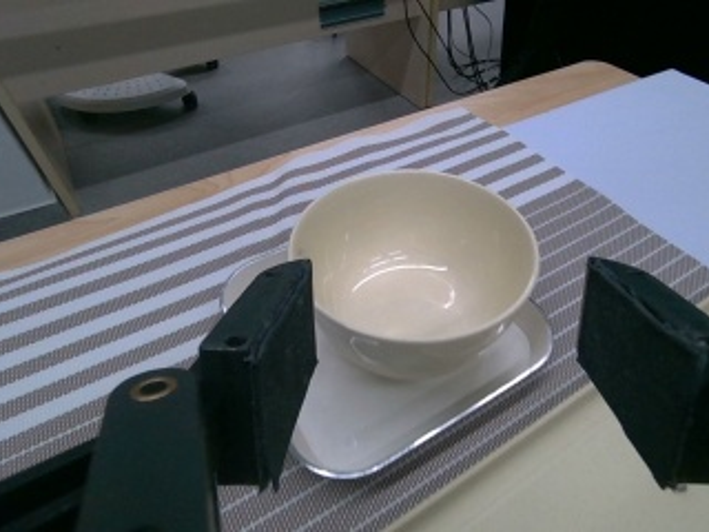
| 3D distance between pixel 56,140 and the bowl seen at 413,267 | 1.576 m |
